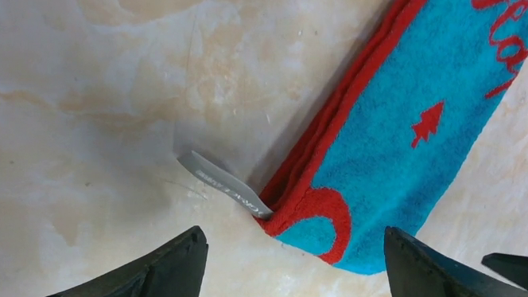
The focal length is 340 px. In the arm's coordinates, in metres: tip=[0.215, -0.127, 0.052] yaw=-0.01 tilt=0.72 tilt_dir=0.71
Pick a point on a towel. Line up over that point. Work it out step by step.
Towel: at (364, 175)
Where the gripper would land: (256, 205)
Offset right in the picture: about 0.069 m
Offset up in the picture: about 0.004 m
Picture right, in the arm's axes = (cos(yaw), sin(yaw)) = (cos(-0.01), sin(-0.01)) = (1.000, -0.010)
Picture up, in the arm's axes = (-sin(yaw), cos(yaw)) = (0.010, 1.000)
Move = offset right * picture right + offset up * picture up = 0.069 * (1.000, -0.010) + 0.004 * (0.010, 1.000) = (0.069, 0.003) m
Goal = tip + move = (0.215, -0.127) + (0.069, 0.003) = (0.284, -0.124) m
Length of the move = sqrt(0.069^2 + 0.003^2) = 0.069 m
Lined up before the move (within 0.02 m)? 0.069 >= 0.02, so no
